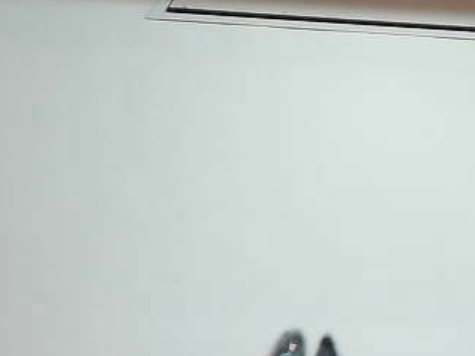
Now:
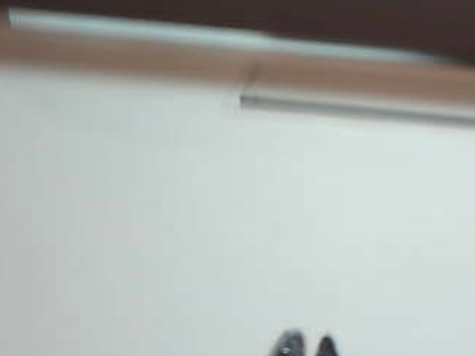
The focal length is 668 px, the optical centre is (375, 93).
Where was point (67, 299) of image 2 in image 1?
out of view
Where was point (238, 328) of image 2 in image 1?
[165, 218]
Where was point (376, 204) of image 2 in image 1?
[321, 99]
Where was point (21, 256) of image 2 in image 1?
out of view
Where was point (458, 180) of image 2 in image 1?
[408, 76]
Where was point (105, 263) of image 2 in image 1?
[9, 160]
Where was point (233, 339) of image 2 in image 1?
[160, 228]
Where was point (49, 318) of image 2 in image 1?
out of view
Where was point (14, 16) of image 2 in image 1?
out of view
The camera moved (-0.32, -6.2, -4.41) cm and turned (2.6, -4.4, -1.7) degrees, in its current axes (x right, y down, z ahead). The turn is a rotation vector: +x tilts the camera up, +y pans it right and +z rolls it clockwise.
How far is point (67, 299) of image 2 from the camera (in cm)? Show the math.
Same point in image 1: out of view, so can't triangulate
Estimated depth ≈ 41.6 cm
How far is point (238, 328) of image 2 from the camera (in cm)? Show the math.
Same point in image 1: (165, 218)
Lens distortion: small
Without the rotation = (165, 218) rotated by (-2.6, 4.4, 1.7) degrees = (215, 241)
Parallax in y = 241 - 328 = -87 px
Pixels from centre = 241 - 93 = 148 px
Depth = (focal length * move down - pixels from centre * move ahead) / parallax = (668 * (-6.2) - 148 * (-4.41)) / (-87) = (-4141.6 - (-652.68)) / (-87) = -3488.92 / (-87) = 40.1 cm
